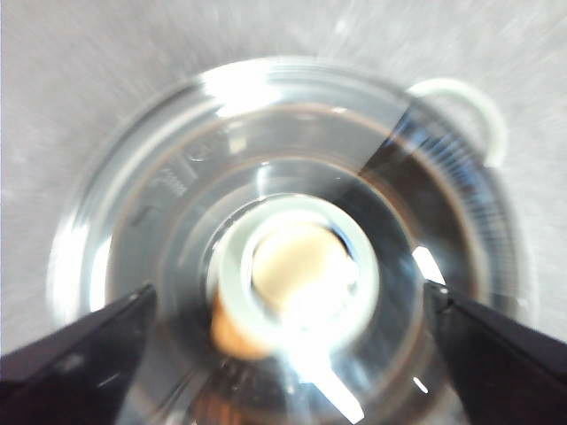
camera to the surface at x=120, y=88 distance pls
Use a full sentence.
The camera's distance to the surface at x=120, y=88 comes out to 15.2 inches.

Let me know the depth of the knob located at x=298, y=274. Use a full sentence.
The camera's distance to the knob located at x=298, y=274 comes out to 6.2 inches.

What is the distance between the camera and the surface at x=104, y=102? Use a full sentence.
The camera's distance to the surface at x=104, y=102 comes out to 15.1 inches.

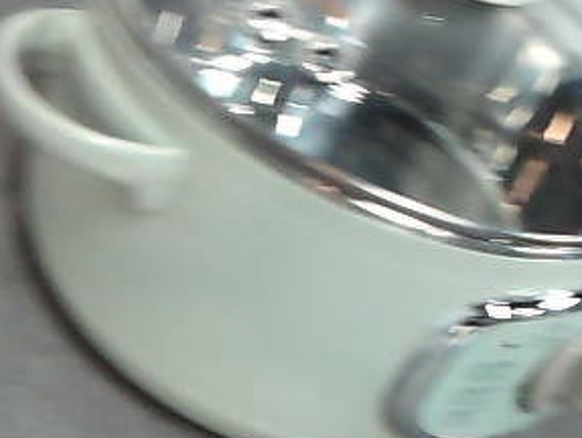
camera to the pot located at x=286, y=293 distance pls
Use a full sentence.
The camera's distance to the pot located at x=286, y=293 comes out to 11.2 inches.

Let me know the depth of the surface at x=331, y=297. Use a full sentence.
The camera's distance to the surface at x=331, y=297 comes out to 11.0 inches.

What is the distance between the camera and the surface at x=430, y=394? Use a full sentence.
The camera's distance to the surface at x=430, y=394 comes out to 11.5 inches.

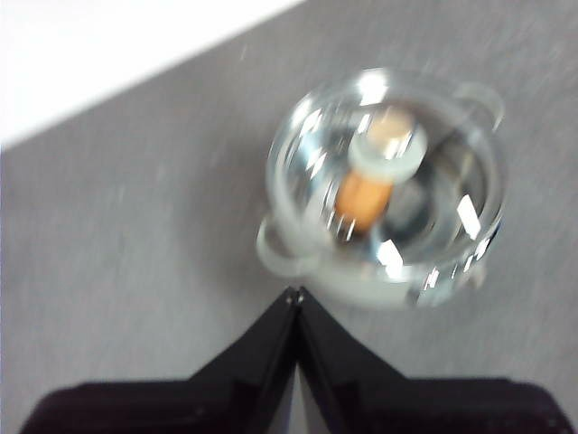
camera to the lid knob located at x=388, y=146 distance pls
Use a full sentence.
The camera's distance to the lid knob located at x=388, y=146 comes out to 14.3 inches.

Let me know the depth of the potato located at x=360, y=202. Use a full sentence.
The camera's distance to the potato located at x=360, y=202 comes out to 16.7 inches.

What is the distance between the camera and the surface at x=93, y=130? Use a full sentence.
The camera's distance to the surface at x=93, y=130 comes out to 27.2 inches.

